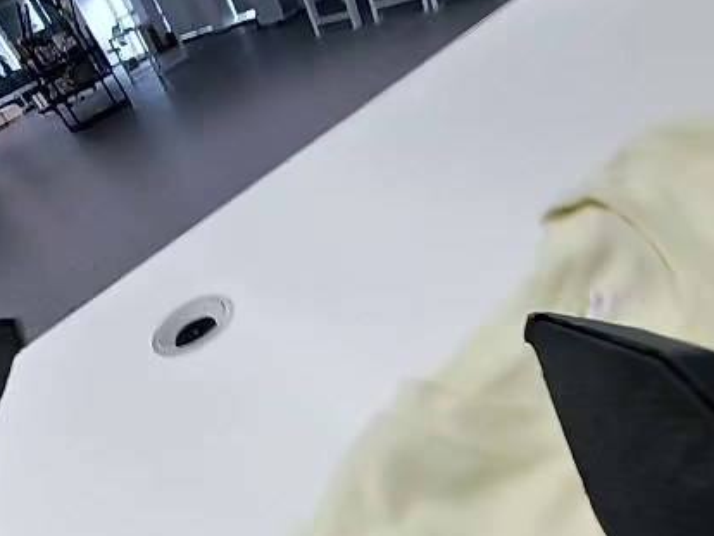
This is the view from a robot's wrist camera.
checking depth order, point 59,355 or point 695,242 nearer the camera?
Point 695,242
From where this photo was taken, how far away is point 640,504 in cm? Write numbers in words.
Seven centimetres
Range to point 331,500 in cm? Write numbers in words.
Twenty-one centimetres
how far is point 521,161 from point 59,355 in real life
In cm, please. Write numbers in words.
Forty centimetres
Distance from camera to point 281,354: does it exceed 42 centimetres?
Nope
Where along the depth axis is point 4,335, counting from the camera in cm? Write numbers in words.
Nine centimetres
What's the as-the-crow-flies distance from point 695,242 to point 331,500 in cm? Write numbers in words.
Twenty centimetres
